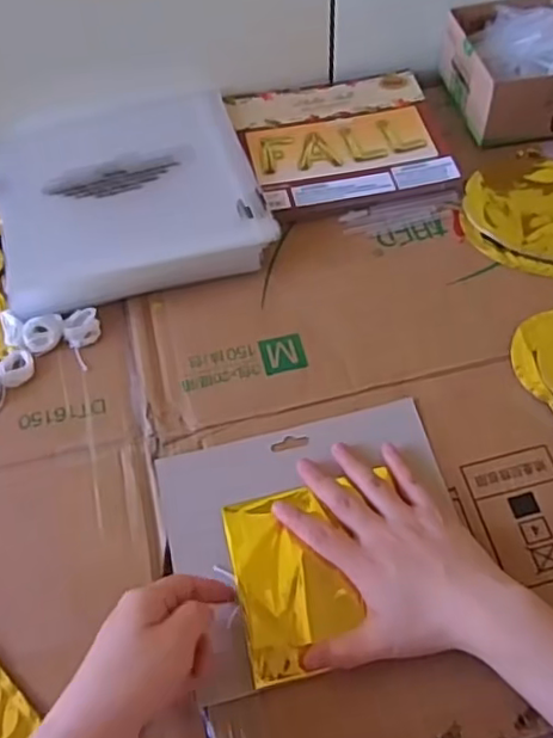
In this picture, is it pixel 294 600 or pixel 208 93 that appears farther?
pixel 208 93

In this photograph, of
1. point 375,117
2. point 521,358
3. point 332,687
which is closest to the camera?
point 332,687

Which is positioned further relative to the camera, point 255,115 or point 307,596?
point 255,115

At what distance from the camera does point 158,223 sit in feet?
1.990

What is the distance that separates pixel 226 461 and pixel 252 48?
0.430m

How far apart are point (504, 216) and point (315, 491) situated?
31.4 cm

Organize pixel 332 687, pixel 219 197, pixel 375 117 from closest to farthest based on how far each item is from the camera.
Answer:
pixel 332 687
pixel 219 197
pixel 375 117

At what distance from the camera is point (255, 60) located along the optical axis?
27.87 inches

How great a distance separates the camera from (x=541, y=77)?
2.047ft

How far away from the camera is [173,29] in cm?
67.9

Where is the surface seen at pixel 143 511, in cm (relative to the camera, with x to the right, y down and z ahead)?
(-9.1, 9.8, 49.4)

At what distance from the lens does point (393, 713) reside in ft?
1.404

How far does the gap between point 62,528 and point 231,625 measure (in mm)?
134

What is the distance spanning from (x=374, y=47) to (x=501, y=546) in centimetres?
51.6

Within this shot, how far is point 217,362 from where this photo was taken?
0.559m

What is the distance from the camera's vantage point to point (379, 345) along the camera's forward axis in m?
0.562

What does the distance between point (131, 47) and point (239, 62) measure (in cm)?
10.5

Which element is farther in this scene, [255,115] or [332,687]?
[255,115]

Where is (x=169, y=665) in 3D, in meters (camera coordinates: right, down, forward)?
(-0.057, 0.159, 0.384)

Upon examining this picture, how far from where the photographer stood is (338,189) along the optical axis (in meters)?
0.638

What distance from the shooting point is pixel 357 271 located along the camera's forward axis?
0.602 metres

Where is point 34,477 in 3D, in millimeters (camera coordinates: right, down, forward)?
(-172, 77, 511)

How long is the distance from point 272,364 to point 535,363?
0.667 feet
